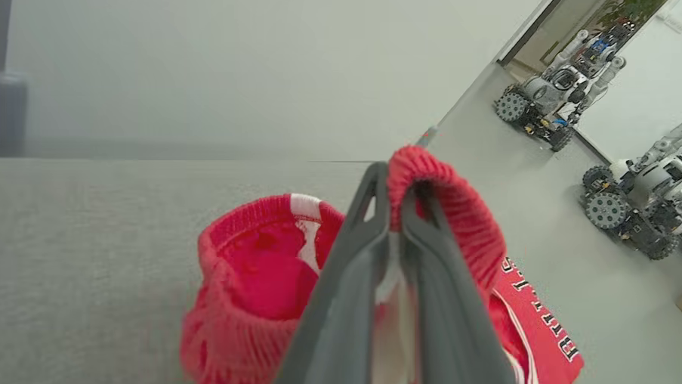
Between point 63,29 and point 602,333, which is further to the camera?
point 602,333

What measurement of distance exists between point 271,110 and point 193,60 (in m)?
0.186

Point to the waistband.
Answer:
[444,195]

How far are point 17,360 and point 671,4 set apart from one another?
4.258 m

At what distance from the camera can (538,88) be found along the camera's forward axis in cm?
243.7

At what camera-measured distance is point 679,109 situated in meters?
2.734

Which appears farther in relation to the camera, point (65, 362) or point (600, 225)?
point (600, 225)

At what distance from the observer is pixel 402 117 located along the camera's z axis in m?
0.956

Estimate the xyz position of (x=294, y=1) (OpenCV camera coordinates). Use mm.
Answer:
(-72, -292, 546)

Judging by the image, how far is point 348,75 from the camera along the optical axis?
2.401ft

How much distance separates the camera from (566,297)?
4.502 ft

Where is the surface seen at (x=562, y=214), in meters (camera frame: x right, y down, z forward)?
(1.202, 0.125, 1.902)

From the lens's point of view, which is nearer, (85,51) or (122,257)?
(122,257)

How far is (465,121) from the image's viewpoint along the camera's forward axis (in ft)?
7.117

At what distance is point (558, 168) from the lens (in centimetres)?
242.7

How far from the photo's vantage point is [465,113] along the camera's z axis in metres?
2.268

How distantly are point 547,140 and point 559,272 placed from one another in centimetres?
158.4

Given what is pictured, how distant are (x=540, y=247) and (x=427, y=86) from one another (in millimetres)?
1045
